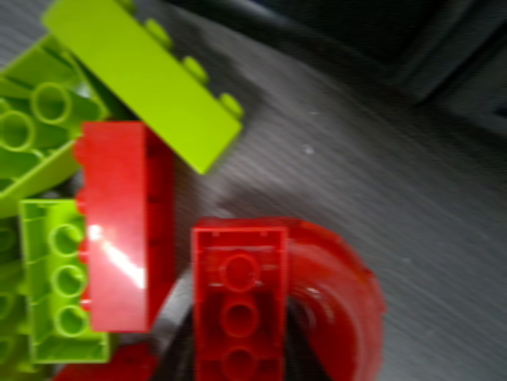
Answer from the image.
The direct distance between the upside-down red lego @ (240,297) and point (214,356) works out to nineteen millimetres.
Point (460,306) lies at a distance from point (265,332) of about one hundred two millimetres.
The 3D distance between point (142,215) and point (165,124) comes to twenty-seven millimetres.
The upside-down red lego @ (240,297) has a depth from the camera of seventy-five millimetres.
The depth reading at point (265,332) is seventy-eight millimetres.
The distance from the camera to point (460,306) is one hundred eleven millimetres.
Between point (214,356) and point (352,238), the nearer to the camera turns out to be point (214,356).
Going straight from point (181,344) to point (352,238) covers eighty-three millimetres.
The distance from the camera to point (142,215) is sixty-six millimetres.
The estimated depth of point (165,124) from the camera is sixty-four millimetres.
